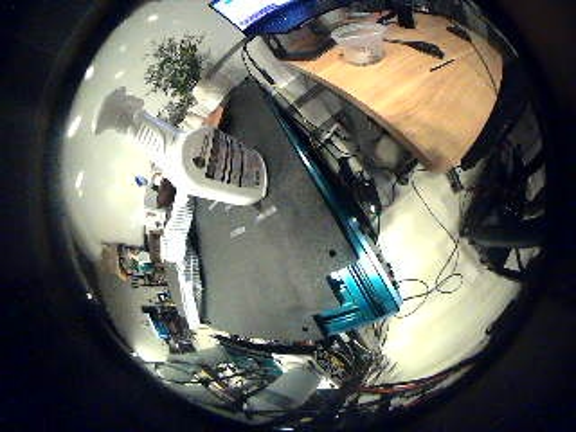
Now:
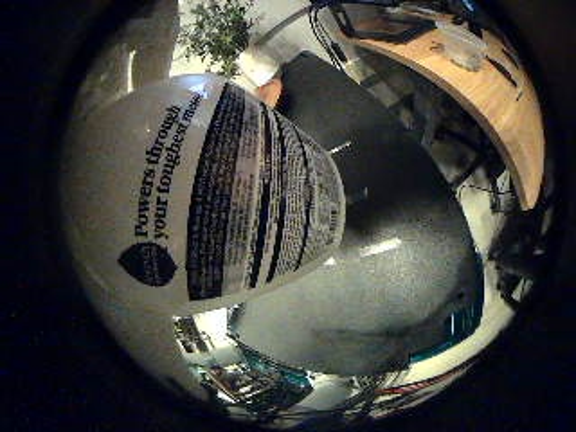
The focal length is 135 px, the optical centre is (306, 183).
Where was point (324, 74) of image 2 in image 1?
[252, 99]
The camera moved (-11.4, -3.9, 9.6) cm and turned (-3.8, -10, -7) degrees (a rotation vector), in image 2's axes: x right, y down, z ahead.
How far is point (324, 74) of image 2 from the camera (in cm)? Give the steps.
In image 1: (252, 99)
Lens distortion: too large to triangulate
Depth ≈ 26.7 cm
